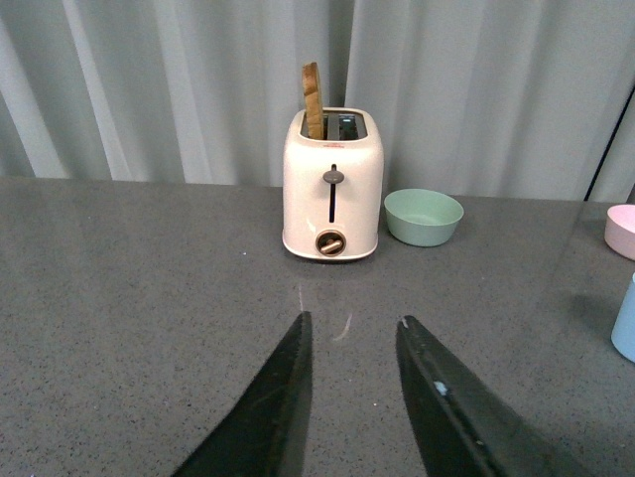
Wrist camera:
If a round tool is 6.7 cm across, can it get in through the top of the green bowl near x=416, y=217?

Yes.

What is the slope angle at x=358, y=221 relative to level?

88 degrees.

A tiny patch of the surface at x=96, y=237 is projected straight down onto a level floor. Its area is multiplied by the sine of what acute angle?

90 degrees.

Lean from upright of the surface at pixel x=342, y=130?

88 degrees.

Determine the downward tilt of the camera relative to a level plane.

31 degrees.

